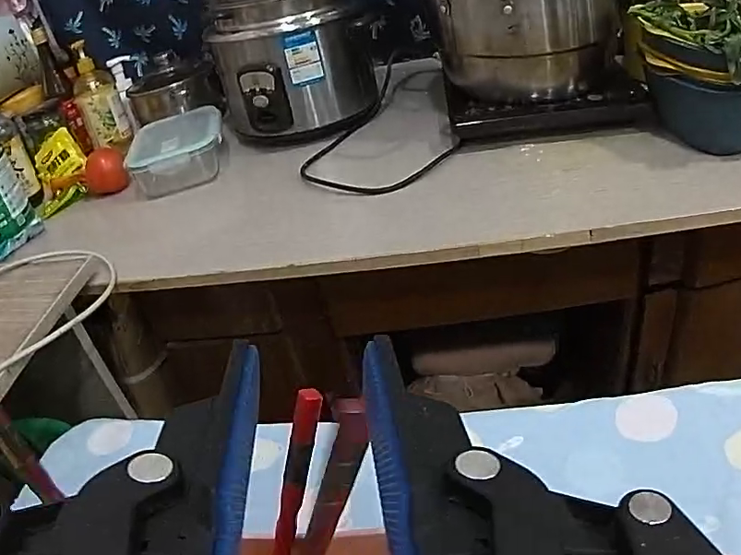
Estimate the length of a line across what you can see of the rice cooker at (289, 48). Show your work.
Actual size ~ 23.8 cm
Endpoints: (218, 71), (368, 24)
Size in pixels = sqrt((368 - 218)**2 + (71 - 24)**2) = 157 px
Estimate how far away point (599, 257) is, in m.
0.66
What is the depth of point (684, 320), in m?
0.69
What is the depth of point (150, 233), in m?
0.74
